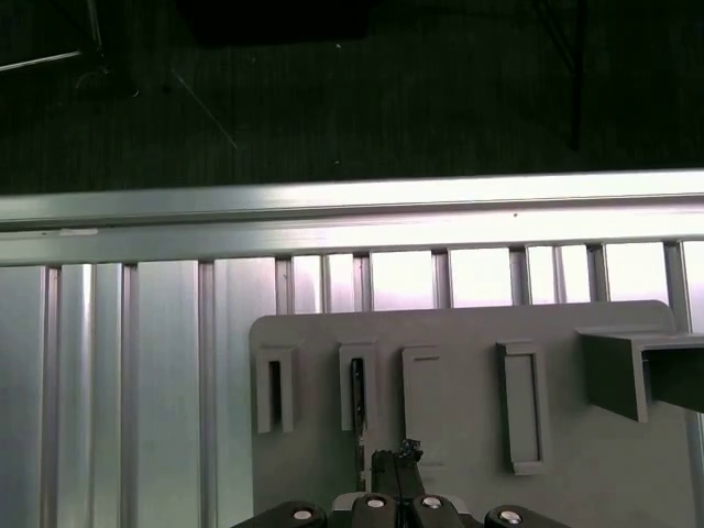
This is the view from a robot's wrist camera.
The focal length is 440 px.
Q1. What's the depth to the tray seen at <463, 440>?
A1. approx. 20.7 cm

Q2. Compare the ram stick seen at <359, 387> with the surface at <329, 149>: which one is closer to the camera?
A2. the ram stick seen at <359, 387>

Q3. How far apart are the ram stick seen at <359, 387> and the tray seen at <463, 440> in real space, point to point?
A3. approx. 6.2 cm

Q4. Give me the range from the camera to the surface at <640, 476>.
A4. approx. 20.7 cm

